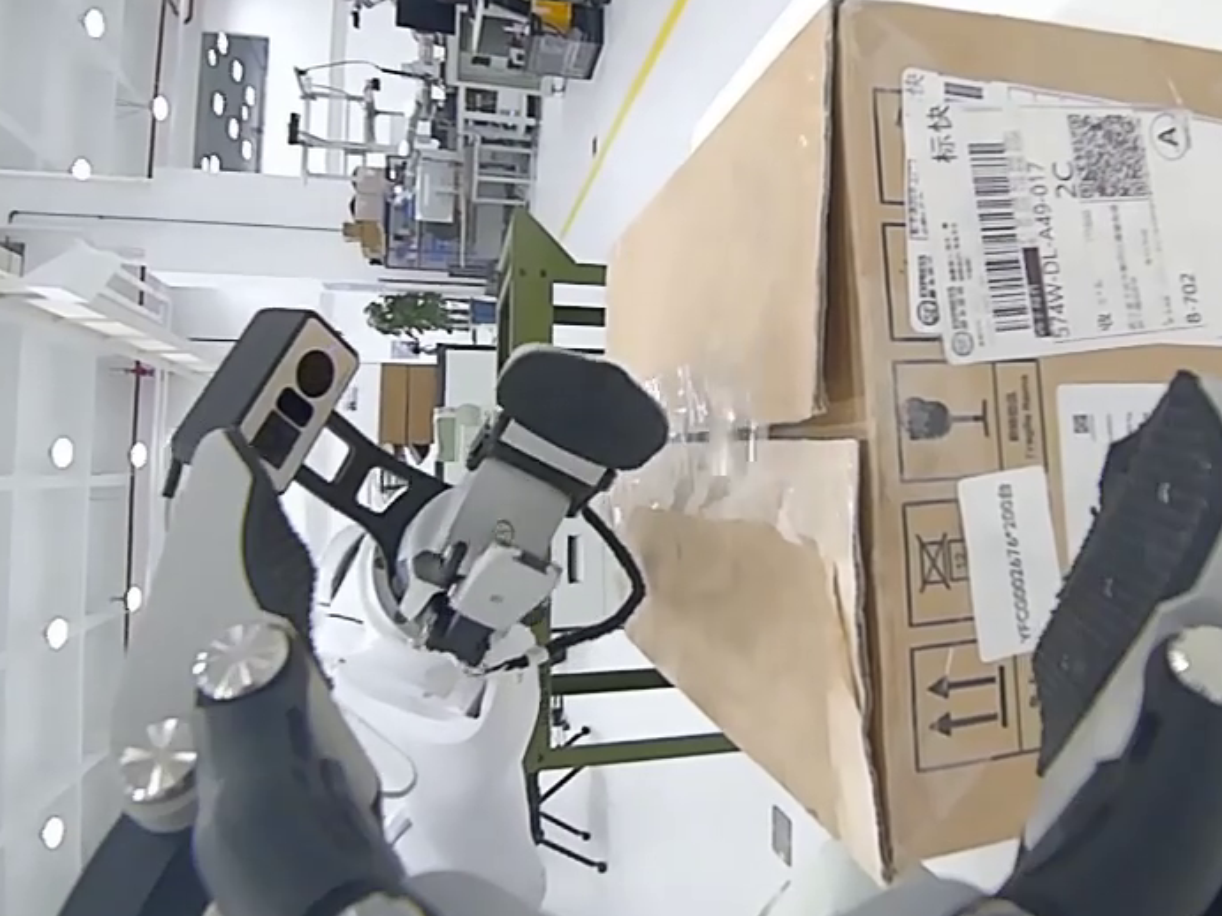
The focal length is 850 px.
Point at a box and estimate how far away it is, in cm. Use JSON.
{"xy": [1093, 227], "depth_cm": 24.9}
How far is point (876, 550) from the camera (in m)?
0.219
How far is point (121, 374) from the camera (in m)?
6.672
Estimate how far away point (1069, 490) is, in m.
0.238
